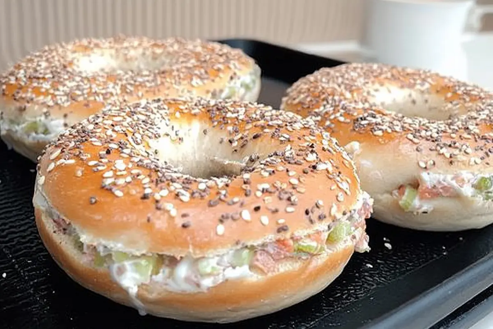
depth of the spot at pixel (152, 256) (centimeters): 29.7
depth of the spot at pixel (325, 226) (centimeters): 30.9
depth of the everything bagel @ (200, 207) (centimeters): 30.1
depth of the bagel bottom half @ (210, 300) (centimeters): 29.6
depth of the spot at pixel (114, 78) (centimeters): 43.6
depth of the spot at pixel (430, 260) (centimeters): 34.7
